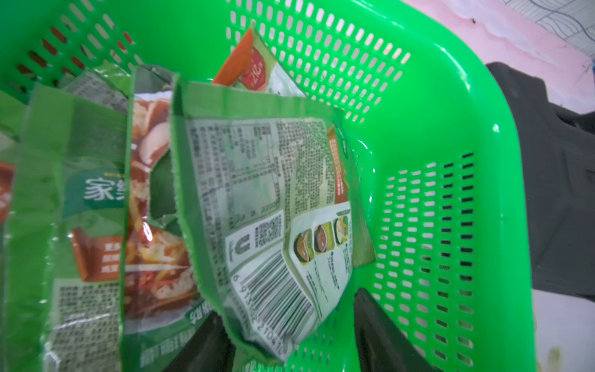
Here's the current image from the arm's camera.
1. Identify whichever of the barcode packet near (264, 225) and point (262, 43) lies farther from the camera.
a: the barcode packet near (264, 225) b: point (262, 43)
b
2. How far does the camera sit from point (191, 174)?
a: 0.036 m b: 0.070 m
b
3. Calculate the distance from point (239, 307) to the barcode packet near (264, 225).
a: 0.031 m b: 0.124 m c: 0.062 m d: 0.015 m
a
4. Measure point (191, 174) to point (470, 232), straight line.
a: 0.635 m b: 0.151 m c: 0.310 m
b
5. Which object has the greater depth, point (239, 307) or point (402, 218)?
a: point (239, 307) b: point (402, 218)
b
